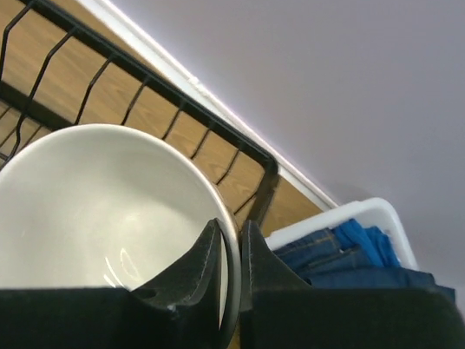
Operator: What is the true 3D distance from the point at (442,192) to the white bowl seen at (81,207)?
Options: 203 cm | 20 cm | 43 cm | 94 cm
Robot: 43 cm
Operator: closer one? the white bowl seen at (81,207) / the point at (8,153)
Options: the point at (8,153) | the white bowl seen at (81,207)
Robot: the white bowl seen at (81,207)
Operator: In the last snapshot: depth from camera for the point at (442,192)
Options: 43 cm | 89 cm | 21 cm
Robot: 43 cm
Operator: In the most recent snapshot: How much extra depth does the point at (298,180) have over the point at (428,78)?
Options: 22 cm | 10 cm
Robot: 22 cm
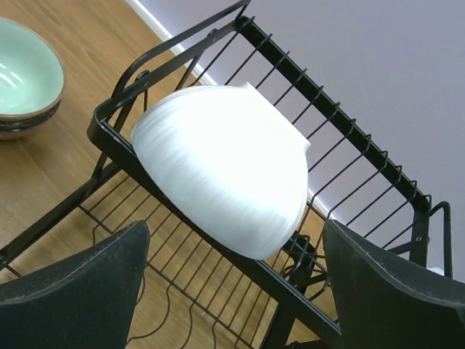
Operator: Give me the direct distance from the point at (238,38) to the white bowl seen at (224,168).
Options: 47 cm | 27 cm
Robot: 47 cm
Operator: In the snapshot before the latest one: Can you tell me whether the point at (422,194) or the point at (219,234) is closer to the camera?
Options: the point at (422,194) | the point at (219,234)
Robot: the point at (219,234)
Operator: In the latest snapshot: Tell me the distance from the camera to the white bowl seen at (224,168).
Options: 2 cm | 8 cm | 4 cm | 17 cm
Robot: 17 cm
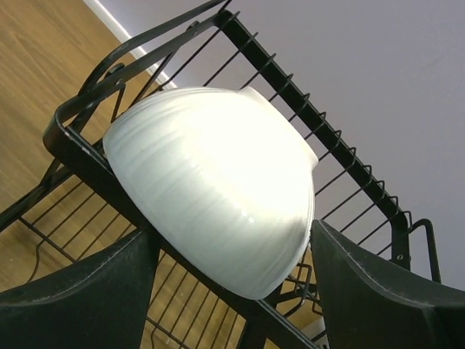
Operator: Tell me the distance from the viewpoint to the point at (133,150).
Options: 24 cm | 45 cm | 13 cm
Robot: 13 cm
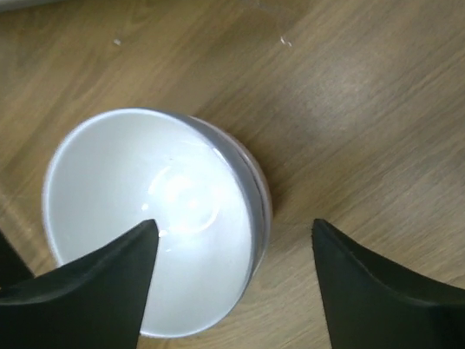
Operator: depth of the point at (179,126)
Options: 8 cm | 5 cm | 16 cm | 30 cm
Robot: 16 cm
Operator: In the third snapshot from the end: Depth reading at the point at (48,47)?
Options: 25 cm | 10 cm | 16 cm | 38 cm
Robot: 38 cm
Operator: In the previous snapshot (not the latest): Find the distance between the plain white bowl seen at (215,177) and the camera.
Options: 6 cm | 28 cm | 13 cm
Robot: 13 cm
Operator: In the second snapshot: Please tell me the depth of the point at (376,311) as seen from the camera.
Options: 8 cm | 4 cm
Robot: 8 cm
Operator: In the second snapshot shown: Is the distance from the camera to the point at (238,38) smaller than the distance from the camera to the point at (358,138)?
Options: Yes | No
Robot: No
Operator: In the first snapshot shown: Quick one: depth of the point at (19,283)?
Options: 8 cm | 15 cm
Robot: 15 cm
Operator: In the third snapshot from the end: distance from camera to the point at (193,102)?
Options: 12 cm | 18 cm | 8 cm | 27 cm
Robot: 18 cm
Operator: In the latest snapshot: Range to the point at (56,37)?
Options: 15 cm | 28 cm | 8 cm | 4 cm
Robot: 28 cm
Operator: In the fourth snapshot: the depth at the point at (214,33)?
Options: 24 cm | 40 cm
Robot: 24 cm
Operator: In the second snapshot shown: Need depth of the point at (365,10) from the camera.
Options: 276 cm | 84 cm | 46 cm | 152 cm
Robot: 46 cm
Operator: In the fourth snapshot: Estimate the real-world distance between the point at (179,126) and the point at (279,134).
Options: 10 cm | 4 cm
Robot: 10 cm
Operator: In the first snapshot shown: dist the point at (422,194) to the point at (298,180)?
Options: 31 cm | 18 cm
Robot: 18 cm
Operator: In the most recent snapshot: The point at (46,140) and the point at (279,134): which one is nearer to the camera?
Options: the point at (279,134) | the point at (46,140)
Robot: the point at (279,134)
